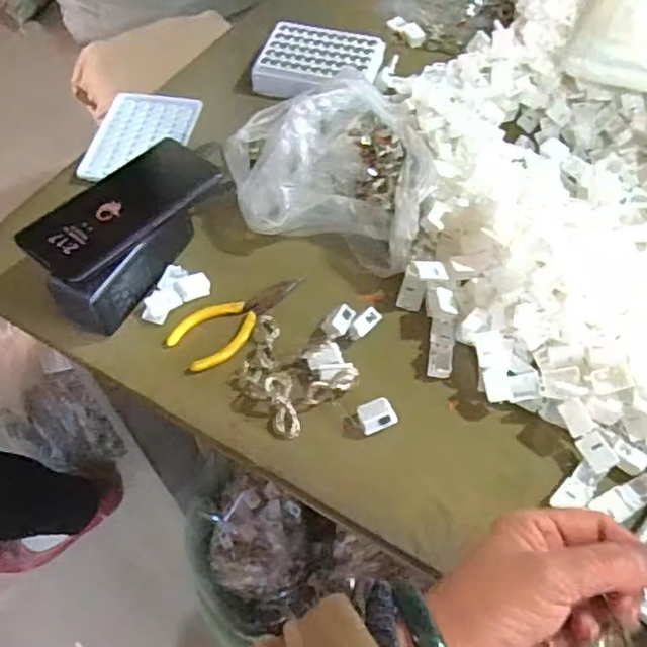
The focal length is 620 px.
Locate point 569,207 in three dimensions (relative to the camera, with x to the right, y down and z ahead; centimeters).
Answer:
(20.5, -9.7, 51.6)

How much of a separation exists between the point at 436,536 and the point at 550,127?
429mm

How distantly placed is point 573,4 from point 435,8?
0.600ft

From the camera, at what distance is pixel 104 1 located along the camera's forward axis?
1.72 meters

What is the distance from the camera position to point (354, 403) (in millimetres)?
474

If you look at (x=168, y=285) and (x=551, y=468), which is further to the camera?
(x=168, y=285)

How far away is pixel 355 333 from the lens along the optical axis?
0.50m

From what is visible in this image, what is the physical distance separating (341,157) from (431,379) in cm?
23.8

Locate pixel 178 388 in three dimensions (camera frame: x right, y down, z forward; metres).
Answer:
(-0.115, 0.052, 0.489)

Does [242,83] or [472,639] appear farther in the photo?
[242,83]

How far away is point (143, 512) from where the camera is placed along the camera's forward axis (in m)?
1.09

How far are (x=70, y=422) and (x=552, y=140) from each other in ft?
2.91

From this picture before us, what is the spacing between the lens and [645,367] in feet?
1.51

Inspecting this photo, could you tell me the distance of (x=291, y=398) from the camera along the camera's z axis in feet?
1.59

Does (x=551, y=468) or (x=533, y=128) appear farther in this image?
(x=533, y=128)

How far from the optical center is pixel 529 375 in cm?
47.8

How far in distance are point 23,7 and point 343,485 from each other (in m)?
2.03

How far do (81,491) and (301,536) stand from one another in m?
0.35

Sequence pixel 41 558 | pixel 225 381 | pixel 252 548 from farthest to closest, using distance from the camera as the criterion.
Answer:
pixel 41 558 > pixel 252 548 > pixel 225 381

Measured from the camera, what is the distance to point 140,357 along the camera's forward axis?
50.0 centimetres

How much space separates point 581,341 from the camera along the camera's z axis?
1.528 feet

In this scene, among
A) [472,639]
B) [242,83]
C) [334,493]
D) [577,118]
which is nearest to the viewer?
[472,639]

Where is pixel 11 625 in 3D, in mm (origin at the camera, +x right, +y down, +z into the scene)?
(-519, 502, 1030)
